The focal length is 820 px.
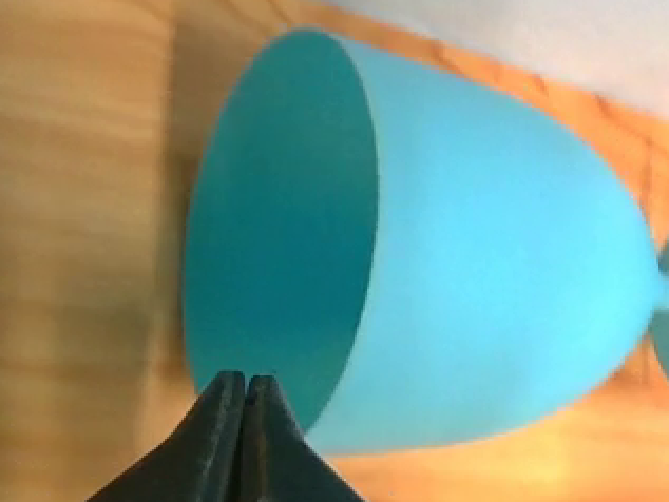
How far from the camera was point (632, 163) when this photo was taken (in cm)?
28.1

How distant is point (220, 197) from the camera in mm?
190

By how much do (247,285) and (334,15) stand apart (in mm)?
86

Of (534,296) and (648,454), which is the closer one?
(534,296)

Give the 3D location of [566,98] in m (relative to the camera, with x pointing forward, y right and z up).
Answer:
(0.267, 0.073, 0.048)

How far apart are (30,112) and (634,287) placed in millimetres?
142

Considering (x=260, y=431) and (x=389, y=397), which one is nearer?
(x=260, y=431)

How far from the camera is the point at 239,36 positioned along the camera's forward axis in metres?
0.208

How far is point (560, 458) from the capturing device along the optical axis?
0.253m

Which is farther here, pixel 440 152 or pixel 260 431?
pixel 440 152

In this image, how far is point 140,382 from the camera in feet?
0.614

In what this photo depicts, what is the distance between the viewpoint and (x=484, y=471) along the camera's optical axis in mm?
237

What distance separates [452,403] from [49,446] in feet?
0.288

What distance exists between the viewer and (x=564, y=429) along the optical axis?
0.837 feet

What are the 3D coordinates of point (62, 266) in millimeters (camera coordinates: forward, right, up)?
(180, -61, -4)

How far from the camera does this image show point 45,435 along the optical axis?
0.175 metres

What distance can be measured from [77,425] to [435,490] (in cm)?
10.3

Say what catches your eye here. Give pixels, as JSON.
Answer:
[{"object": "pale teal wine glass", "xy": [456, 281]}]
